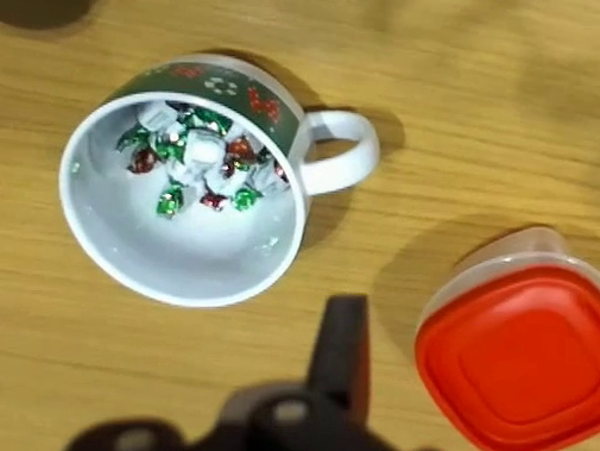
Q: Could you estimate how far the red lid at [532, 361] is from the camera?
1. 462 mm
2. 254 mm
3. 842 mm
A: 1
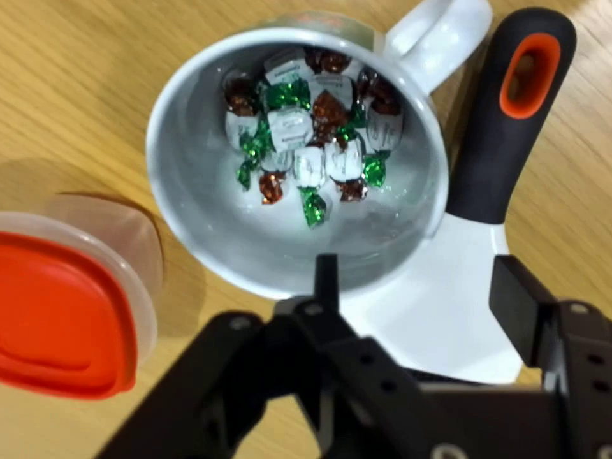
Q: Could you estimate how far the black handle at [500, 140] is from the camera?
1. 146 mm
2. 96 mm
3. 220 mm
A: 3
